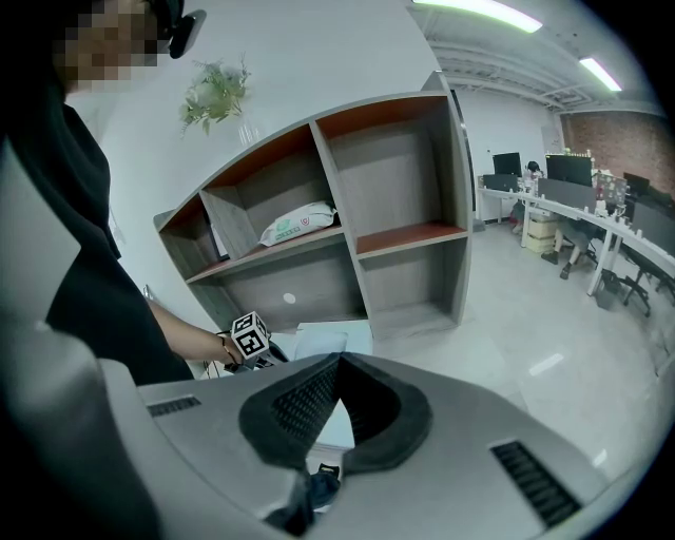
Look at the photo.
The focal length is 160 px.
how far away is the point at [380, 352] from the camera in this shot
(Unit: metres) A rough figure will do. 0.41 metres
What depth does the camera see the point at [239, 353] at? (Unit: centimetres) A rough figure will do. 31 centimetres
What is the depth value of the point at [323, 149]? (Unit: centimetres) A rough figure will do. 24 centimetres
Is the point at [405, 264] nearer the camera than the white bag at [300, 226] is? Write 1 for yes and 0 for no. 0
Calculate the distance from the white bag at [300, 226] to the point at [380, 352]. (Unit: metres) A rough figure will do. 0.39 metres
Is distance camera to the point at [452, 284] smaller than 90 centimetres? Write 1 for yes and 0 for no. 1
